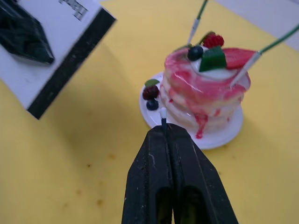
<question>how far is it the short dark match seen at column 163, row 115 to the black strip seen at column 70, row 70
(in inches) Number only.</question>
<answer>2.5</answer>
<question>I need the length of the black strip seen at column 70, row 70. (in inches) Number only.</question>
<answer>3.1</answer>
